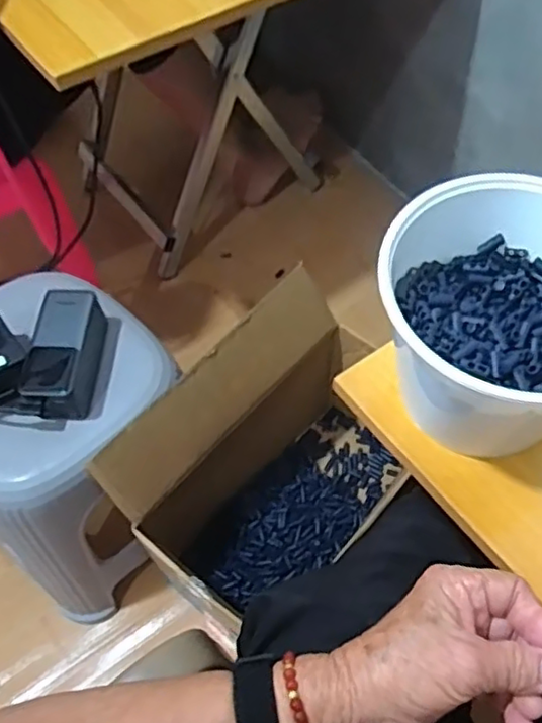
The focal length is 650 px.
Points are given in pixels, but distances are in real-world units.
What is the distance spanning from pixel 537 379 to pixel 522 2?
0.71 metres

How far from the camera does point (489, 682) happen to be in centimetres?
29.7

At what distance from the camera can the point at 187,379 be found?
2.406 ft

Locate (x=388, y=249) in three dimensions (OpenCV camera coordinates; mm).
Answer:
(72, -64, 400)

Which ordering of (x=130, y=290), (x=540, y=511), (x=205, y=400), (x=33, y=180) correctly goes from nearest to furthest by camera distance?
(x=540, y=511), (x=205, y=400), (x=33, y=180), (x=130, y=290)

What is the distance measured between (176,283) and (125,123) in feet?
0.98

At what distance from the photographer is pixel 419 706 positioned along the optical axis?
11.65 inches

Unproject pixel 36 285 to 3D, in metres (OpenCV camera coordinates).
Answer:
(-0.246, -0.074, 0.760)

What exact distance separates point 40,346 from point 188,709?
0.48 meters

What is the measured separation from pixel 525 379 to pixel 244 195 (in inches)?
38.38

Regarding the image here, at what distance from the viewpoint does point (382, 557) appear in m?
0.52

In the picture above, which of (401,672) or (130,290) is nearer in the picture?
(401,672)

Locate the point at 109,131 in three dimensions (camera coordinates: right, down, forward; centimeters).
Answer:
(-27.4, -39.0, 127.8)

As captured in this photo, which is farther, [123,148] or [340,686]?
[123,148]

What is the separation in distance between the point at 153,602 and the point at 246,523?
0.17 meters

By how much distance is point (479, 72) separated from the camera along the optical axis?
103.3cm

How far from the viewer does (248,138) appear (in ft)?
4.03

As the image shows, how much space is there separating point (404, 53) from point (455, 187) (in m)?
0.85

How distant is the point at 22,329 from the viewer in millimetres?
742

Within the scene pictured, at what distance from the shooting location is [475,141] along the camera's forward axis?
1091mm

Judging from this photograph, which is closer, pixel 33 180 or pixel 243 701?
pixel 243 701

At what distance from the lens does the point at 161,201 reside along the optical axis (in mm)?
1315

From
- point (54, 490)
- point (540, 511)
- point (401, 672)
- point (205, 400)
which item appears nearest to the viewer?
point (401, 672)
